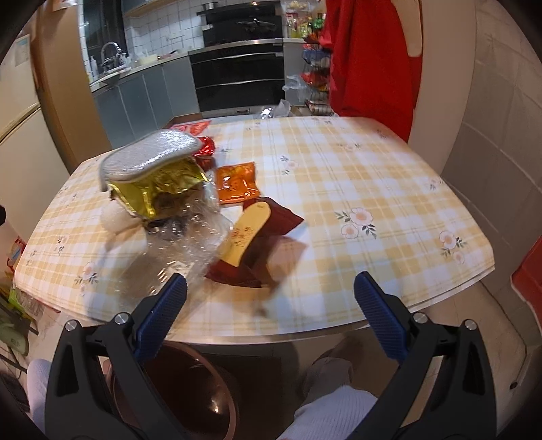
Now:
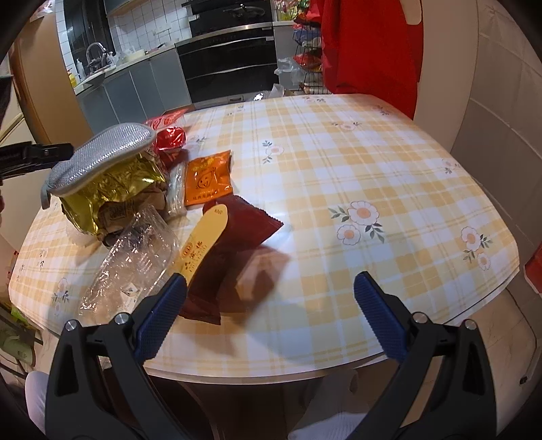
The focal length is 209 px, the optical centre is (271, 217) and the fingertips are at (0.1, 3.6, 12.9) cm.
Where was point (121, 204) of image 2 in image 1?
[170, 197]
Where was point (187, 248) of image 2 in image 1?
[234, 232]
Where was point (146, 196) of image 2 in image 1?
[191, 192]
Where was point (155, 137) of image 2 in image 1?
[200, 145]
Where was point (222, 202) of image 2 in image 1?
[262, 201]
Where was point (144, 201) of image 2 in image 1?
[190, 196]
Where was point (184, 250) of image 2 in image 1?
[232, 234]
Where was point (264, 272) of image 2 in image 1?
[287, 255]
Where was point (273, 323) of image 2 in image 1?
[295, 292]
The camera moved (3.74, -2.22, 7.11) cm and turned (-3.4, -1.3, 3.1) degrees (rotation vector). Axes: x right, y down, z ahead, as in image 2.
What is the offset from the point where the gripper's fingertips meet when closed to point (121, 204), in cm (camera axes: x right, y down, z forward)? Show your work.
In image 1: (170, 197)
Lens distortion: too large to triangulate
Depth by eye ≈ 19.5 cm
Right of the camera ≈ -17.2 cm
Down from the camera ≈ -1.4 cm
From the fingertips = (right, down, depth) - fingertips = (-17.2, -1.4, 19.5) - (0.1, 3.6, 12.9) = (-17.3, -5.0, 6.6) cm
Is that point where the fingertips would close? no
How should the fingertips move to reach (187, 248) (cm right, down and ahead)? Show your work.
In image 1: (234, 232)
Lens distortion: too large to triangulate
Depth by eye ≈ 17.3 cm
Right of the camera ≈ -7.5 cm
Down from the camera ≈ 2.8 cm
From the fingertips = (right, down, depth) - fingertips = (-7.5, 2.8, 17.3) - (0.1, 3.6, 12.9) = (-7.6, -0.8, 4.4) cm
Is that point where the fingertips would close? no
